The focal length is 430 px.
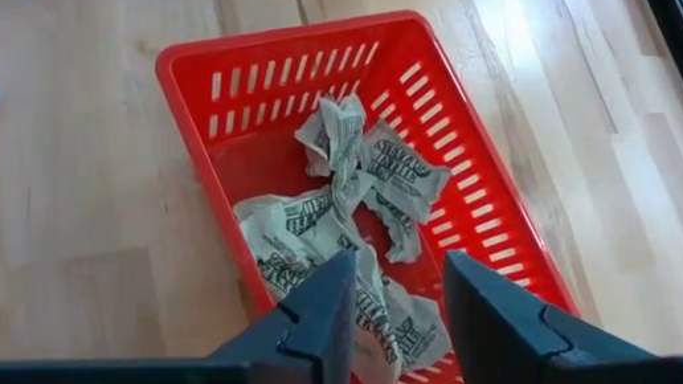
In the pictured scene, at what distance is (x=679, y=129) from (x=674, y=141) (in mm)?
18

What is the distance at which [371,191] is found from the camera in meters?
0.200

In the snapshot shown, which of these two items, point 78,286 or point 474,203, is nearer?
point 78,286

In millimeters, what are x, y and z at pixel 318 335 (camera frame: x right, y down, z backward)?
(-3, 22, -65)

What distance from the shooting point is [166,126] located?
0.187 m

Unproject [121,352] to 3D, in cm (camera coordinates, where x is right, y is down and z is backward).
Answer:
(-7.7, 5.7, -15.5)

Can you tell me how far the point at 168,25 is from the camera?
0.663 ft

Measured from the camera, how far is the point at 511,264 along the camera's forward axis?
178 millimetres

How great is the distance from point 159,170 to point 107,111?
3.1 cm

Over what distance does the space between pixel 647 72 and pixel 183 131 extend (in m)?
0.389

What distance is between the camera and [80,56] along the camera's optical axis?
18.3 centimetres

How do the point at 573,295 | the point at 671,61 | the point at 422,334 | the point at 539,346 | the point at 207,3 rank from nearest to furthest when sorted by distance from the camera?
the point at 539,346 < the point at 422,334 < the point at 207,3 < the point at 573,295 < the point at 671,61

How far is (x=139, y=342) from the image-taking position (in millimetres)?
158

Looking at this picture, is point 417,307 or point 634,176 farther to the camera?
point 634,176

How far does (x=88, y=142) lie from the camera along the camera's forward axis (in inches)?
6.83

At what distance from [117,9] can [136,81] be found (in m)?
0.036

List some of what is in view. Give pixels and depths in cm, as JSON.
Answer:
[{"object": "red basket", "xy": [233, 62], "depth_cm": 15.2}]

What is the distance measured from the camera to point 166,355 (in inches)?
6.26
